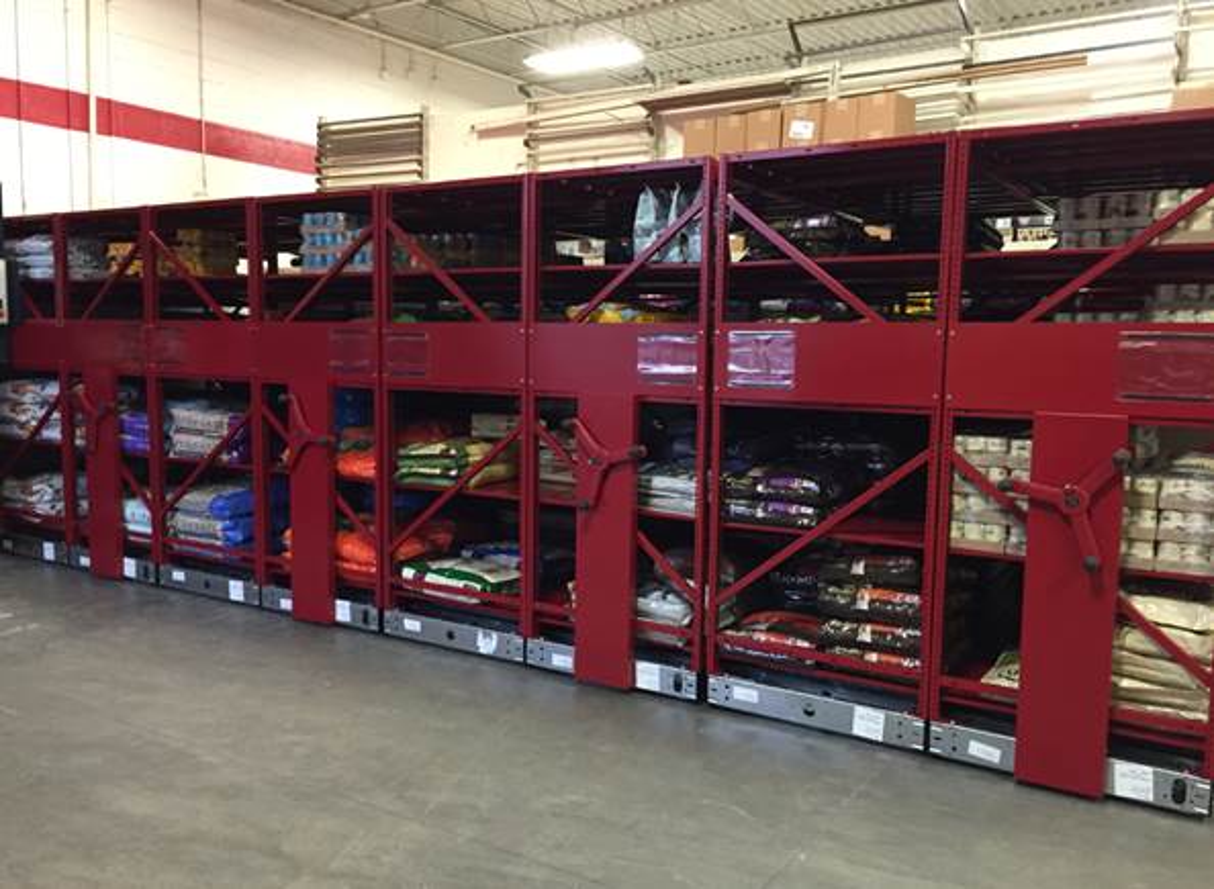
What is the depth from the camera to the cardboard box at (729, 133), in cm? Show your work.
Opposite edges: (731, 113), (731, 154)
Actual size across the line of sight: about 22.6 cm
Size in pixels = 154 - 113 = 41 px
Focal length: about 960 px
Distance from the camera = focal length * actual size / size in pixels = 960 * 22.6 / 41 = 529.2 cm
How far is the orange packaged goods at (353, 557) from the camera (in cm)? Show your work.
Opposite edges: (355, 530), (355, 579)
Actual size across the line of sight: about 32.0 cm
Size in pixels = 579 - 530 = 49 px
Distance from the camera = focal length * actual size / size in pixels = 960 * 32.0 / 49 = 626.9 cm
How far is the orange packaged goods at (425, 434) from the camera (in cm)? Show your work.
Opposite edges: (396, 435), (454, 428)
Actual size across the line of sight: about 38.1 cm
Size in pixels = sqrt((454 - 396)^2 + (435 - 428)^2) = 58 px
Distance from the camera = focal length * actual size / size in pixels = 960 * 38.1 / 58 = 630.6 cm
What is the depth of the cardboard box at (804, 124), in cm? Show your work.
Opposite edges: (802, 101), (802, 146)
Actual size across the line of sight: about 24.2 cm
Size in pixels = 146 - 101 = 45 px
Distance from the camera = focal length * actual size / size in pixels = 960 * 24.2 / 45 = 516.3 cm
